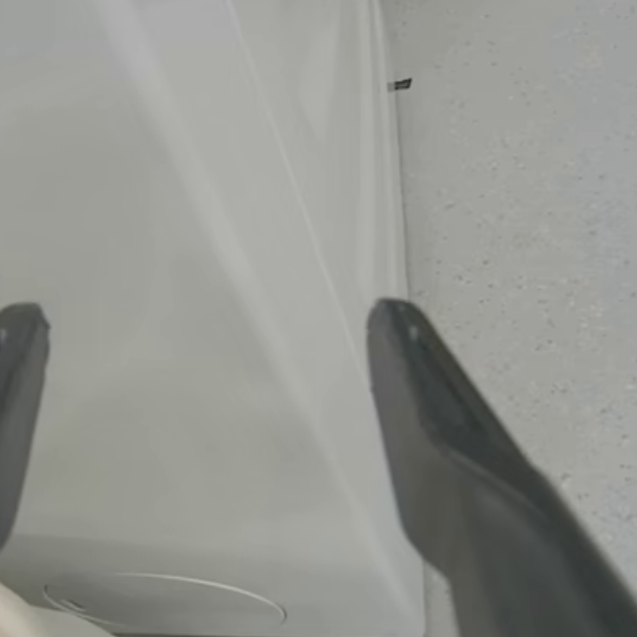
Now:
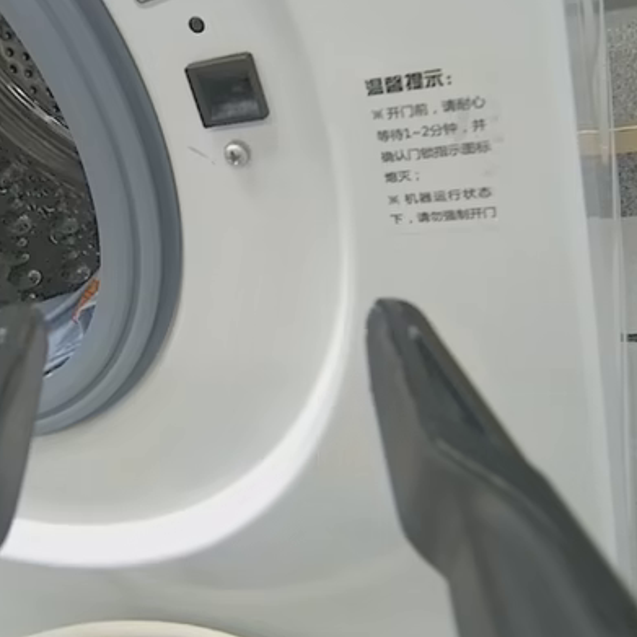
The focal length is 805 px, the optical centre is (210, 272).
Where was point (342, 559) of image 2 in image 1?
out of view
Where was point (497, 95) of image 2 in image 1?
out of view
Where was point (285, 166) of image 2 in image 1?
out of view
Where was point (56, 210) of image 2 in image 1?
out of view
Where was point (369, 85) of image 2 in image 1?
out of view
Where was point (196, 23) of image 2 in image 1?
out of view
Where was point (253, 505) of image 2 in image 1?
out of view
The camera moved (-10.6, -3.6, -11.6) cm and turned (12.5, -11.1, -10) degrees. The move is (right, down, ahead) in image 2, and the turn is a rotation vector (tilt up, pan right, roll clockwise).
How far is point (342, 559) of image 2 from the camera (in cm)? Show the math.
Same point in image 1: out of view, so can't triangulate
Estimated depth ≈ 37.5 cm
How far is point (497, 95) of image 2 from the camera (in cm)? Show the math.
Same point in image 1: out of view, so can't triangulate
Estimated depth ≈ 22.1 cm
